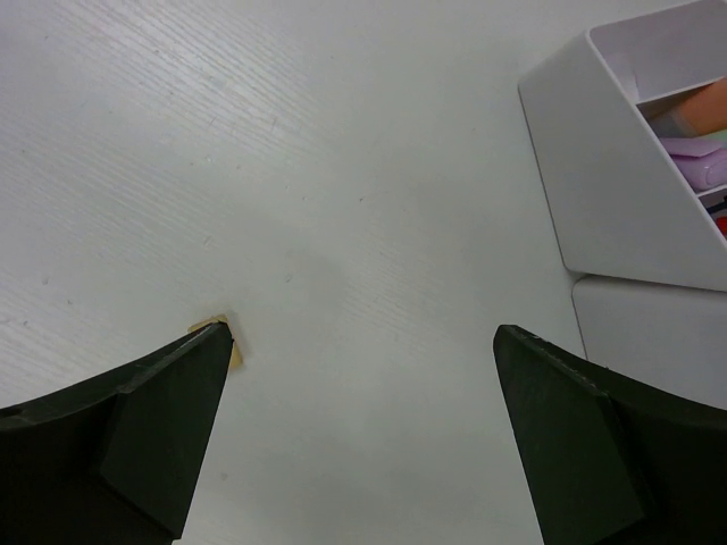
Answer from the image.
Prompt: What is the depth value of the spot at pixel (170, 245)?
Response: Close to 267 millimeters.

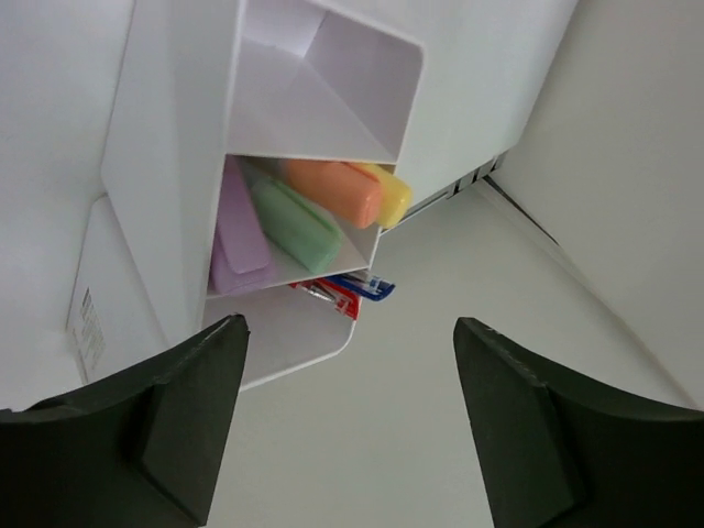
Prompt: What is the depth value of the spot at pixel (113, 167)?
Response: Close to 211 millimeters.

